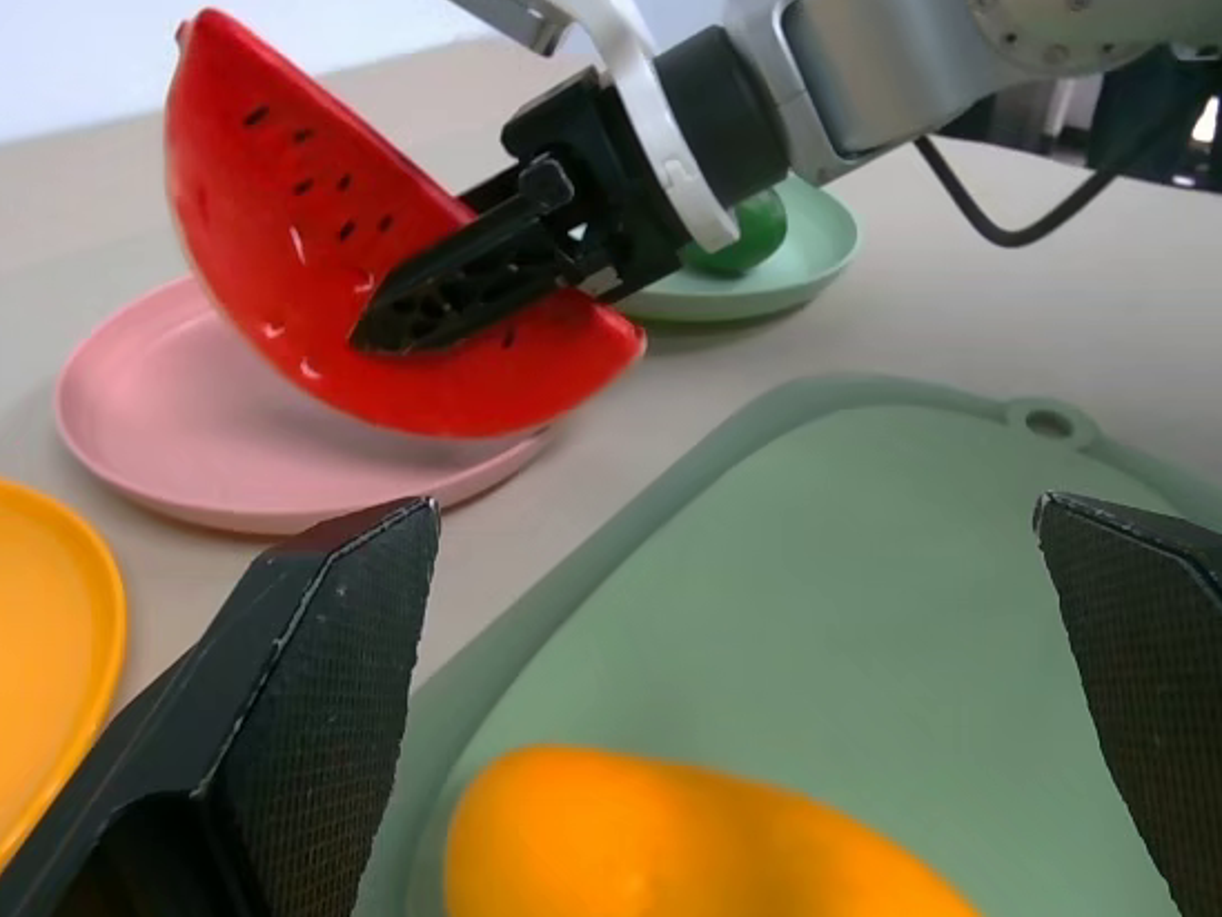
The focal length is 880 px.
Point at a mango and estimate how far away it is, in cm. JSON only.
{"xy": [595, 862], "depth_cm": 14.4}
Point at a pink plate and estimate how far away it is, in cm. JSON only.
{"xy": [174, 412], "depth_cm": 31.9}
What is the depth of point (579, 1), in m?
0.23
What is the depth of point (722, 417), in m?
0.35
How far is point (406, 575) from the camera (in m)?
0.09
